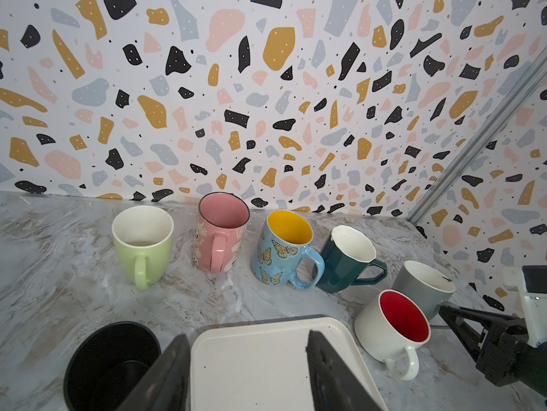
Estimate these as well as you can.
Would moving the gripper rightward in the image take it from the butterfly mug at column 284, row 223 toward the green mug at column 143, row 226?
no
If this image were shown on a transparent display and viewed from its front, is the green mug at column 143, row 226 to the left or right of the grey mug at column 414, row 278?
left
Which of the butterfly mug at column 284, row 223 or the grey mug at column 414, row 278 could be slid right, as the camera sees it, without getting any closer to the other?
the grey mug
